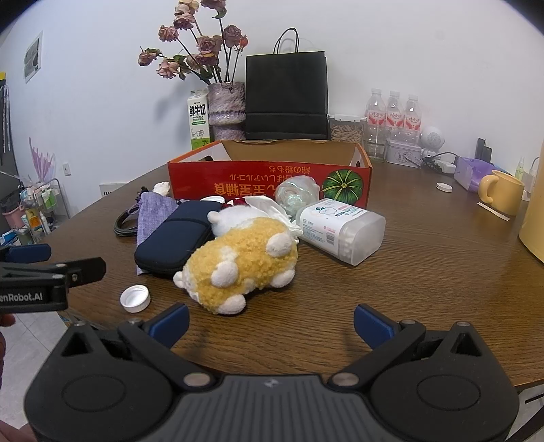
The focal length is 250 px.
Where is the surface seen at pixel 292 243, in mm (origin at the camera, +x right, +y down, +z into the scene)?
(17, -2, 211)

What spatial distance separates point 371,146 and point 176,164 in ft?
1.819

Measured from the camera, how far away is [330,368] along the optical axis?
16.1cm

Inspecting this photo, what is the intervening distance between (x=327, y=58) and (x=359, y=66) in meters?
0.106

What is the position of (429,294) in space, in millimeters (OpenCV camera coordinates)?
(156, 49, 214)

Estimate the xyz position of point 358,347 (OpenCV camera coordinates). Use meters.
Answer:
(0.065, 0.078, 0.174)

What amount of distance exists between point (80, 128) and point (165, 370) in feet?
5.428

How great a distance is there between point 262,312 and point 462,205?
0.465m

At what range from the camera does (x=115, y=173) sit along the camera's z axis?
1150mm

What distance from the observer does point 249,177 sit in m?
0.374

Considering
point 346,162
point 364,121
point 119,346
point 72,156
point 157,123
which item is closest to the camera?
point 119,346

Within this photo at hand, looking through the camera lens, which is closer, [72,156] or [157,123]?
[157,123]

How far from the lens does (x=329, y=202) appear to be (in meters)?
0.295

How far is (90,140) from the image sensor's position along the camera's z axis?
1076 millimetres

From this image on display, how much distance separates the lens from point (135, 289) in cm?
22.1

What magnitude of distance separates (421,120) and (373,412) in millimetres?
911

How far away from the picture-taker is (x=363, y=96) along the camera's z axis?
0.695 metres

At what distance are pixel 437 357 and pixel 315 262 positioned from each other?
0.677 feet

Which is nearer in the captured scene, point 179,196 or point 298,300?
point 298,300

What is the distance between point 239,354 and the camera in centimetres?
17.5

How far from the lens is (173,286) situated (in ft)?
0.782

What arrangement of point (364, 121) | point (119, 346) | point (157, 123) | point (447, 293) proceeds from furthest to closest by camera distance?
point (157, 123)
point (364, 121)
point (447, 293)
point (119, 346)

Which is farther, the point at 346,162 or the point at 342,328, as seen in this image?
the point at 346,162
